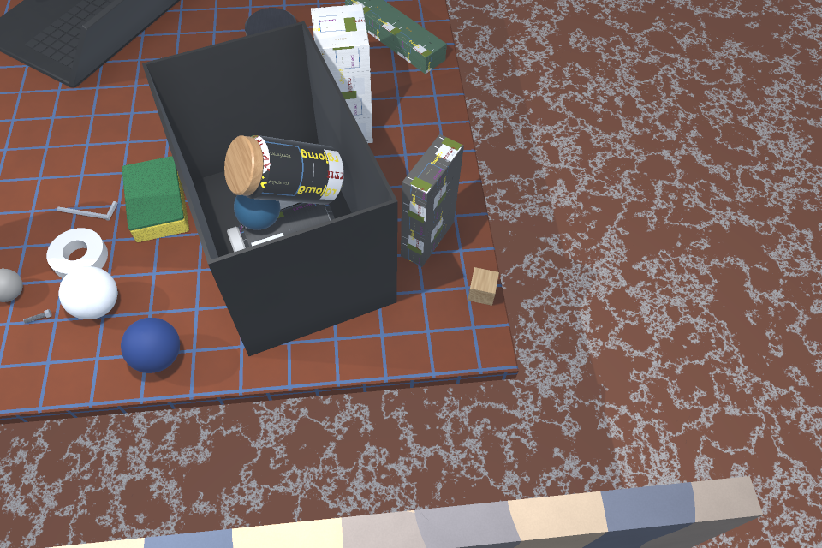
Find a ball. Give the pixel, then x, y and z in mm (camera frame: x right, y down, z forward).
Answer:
[87, 293], at (-390, 23, 828)

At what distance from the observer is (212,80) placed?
86.2cm

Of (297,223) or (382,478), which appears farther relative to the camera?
(382,478)

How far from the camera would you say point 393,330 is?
2.881ft

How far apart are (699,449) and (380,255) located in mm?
1042

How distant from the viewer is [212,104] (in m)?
0.892

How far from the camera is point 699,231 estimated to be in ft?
5.839

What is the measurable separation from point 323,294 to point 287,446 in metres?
0.765

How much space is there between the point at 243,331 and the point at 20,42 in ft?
2.300

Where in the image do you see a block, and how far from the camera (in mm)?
(483,286), 877 mm

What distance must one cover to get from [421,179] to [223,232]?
0.314 m

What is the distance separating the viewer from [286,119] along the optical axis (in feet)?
3.172

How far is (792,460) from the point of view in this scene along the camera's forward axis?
4.846 feet

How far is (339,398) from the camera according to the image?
5.003ft

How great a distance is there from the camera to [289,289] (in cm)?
76.6

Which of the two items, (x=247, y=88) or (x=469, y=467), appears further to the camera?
(x=469, y=467)

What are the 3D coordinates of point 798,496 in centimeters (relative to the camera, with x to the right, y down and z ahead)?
(81.3, 46.6, 143.8)

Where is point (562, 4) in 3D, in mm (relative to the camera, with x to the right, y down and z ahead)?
(494, -875, 2229)

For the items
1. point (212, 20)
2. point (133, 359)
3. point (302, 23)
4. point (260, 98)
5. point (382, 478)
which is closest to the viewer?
point (133, 359)
